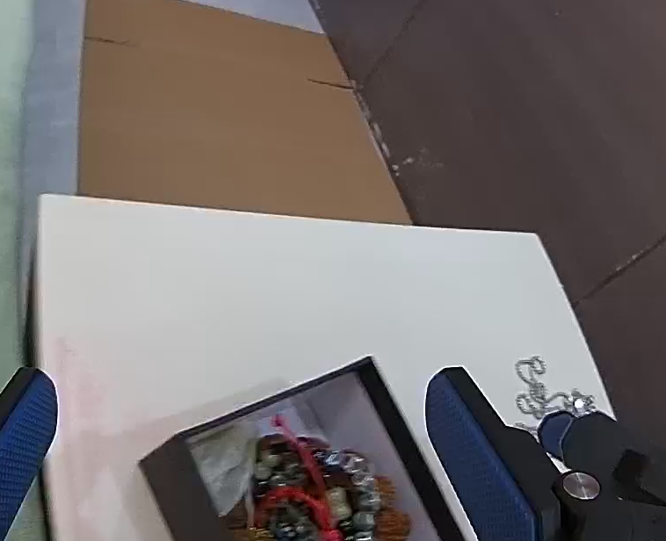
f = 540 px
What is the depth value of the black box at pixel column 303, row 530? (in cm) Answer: approx. 21.5cm
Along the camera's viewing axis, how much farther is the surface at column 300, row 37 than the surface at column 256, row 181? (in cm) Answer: approx. 36.7cm
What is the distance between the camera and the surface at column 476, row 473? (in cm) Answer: approx. 9.3cm
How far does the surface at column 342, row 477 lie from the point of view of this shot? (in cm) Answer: approx. 21.7cm
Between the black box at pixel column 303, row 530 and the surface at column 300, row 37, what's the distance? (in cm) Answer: approx. 135.2cm
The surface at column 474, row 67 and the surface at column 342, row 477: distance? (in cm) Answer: approx. 95.9cm
